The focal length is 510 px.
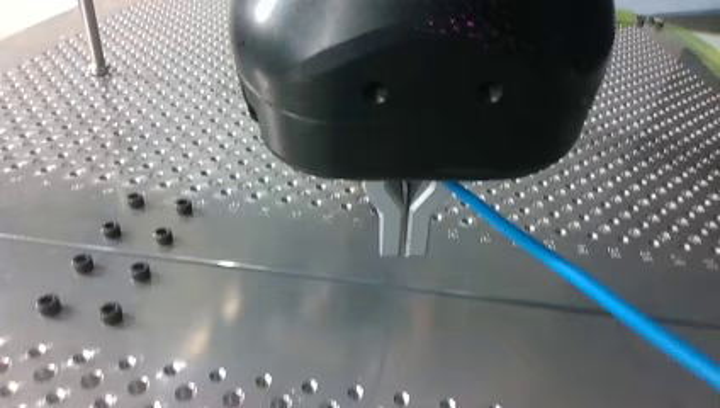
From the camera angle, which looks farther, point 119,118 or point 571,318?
point 119,118

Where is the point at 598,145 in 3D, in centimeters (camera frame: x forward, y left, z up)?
(44.5, -20.0, 6.4)

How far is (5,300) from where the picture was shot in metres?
0.247

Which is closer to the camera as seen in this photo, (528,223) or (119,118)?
(528,223)

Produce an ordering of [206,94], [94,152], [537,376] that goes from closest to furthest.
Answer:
[537,376] < [94,152] < [206,94]

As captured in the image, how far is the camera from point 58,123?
39.5 centimetres

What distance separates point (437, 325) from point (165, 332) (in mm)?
130

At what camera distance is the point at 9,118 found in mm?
394

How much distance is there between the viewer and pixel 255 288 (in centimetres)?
26.9

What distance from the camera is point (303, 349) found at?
0.784 ft

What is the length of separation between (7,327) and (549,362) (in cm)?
25.1

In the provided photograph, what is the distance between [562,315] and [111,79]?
1.398 feet

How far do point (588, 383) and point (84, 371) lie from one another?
0.223 metres

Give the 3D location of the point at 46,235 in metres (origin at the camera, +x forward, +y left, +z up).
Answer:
(0.288, 0.178, -0.008)

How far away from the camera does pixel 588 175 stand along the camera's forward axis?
40.2 cm

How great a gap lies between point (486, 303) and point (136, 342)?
0.173 metres

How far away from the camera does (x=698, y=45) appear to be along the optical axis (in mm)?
752

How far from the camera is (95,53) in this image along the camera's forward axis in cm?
46.5

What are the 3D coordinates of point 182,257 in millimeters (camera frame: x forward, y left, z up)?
(283, 100, -20)

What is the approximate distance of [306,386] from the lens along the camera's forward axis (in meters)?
0.223

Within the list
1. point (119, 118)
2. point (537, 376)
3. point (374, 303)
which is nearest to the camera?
point (537, 376)

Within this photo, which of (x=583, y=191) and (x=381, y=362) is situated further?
(x=583, y=191)

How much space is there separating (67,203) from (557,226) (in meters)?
0.308
